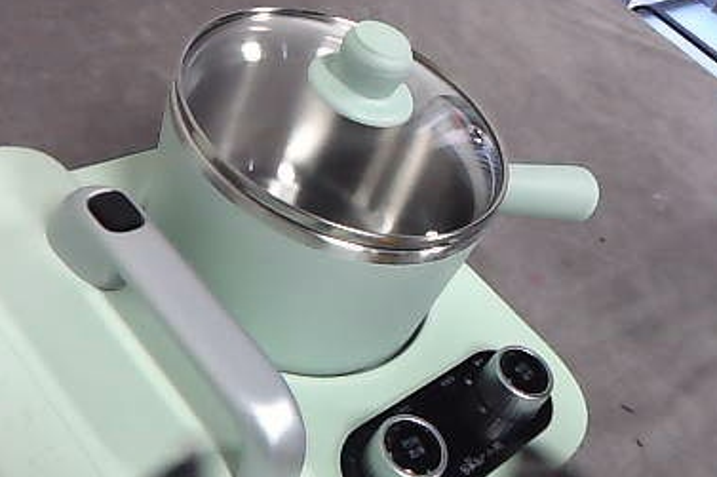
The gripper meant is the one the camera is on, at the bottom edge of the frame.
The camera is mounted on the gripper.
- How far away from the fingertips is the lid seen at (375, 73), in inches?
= 10.4
